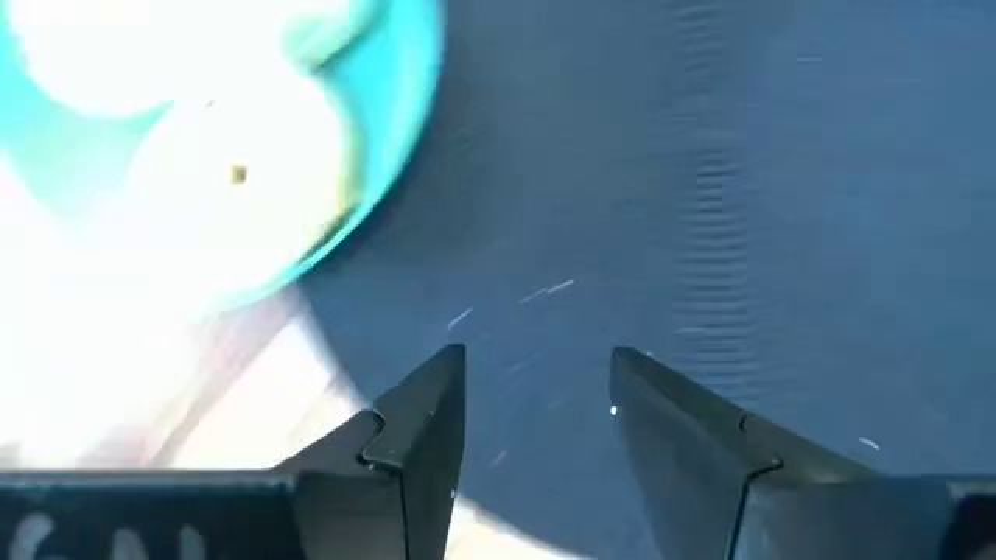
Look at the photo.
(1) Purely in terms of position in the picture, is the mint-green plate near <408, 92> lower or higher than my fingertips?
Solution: In the picture, the mint-green plate near <408, 92> appears higher than the fingertips.
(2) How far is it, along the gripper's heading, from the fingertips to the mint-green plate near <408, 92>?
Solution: It's 12.4 cm.
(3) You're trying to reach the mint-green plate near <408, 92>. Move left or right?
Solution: Left, as far as I can tell.
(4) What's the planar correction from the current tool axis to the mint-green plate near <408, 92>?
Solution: Move 4.9 cm to the left and 5.9 cm up.
